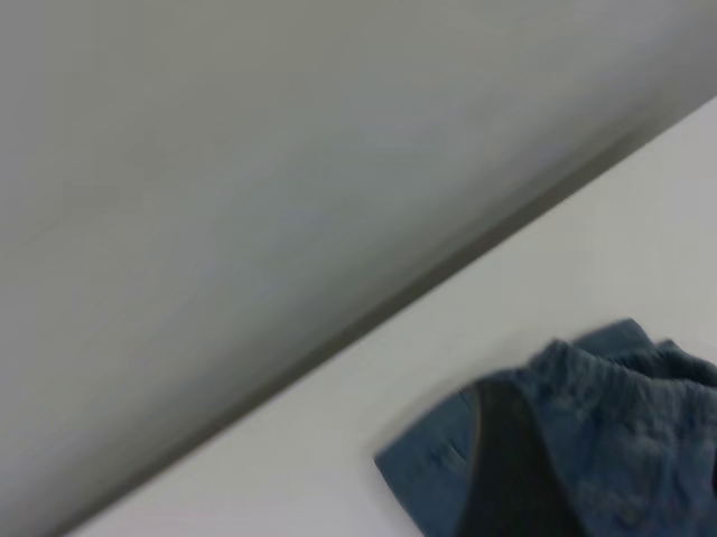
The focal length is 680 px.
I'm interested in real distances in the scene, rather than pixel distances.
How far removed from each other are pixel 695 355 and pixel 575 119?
12.93 inches

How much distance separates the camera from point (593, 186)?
766 mm

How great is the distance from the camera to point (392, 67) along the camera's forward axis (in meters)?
0.593

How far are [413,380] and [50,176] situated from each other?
1.236 feet

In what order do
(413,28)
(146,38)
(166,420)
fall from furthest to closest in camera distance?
(166,420), (413,28), (146,38)

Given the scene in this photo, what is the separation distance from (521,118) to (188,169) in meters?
0.396

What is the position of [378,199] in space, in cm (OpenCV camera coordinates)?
(1.3, -8.0, 70.8)

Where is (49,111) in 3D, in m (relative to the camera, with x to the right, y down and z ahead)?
(-0.200, -0.105, 0.439)

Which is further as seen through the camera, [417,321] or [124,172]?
[417,321]

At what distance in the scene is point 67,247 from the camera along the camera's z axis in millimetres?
521

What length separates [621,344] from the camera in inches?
24.71

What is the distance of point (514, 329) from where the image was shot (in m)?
0.692

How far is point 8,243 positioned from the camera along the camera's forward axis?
0.489 metres

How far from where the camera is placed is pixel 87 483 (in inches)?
29.43

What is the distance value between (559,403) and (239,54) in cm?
38.5

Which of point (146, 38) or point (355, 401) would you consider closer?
point (146, 38)

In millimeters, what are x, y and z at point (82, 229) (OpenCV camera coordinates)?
(-212, -35, 517)

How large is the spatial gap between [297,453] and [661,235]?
17.13 inches

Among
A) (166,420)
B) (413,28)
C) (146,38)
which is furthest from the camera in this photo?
(166,420)

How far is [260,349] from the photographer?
763 millimetres

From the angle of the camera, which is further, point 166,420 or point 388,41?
point 166,420

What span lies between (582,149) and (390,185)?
32.7cm

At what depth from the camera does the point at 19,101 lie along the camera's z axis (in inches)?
16.66
